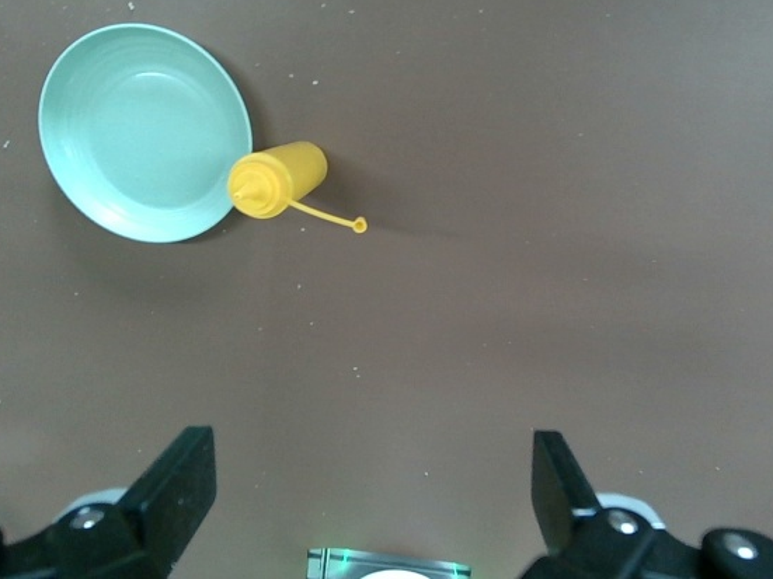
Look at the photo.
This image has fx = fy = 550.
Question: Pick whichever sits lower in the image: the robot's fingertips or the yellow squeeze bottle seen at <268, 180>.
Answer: the robot's fingertips

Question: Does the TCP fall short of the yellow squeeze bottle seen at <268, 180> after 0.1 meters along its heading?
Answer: yes

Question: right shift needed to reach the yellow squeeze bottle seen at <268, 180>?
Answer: no

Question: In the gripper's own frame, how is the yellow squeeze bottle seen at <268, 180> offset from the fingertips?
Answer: left: 0.089 meters / up: 0.080 meters / forward: 0.226 meters

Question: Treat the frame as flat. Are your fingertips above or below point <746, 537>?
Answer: above

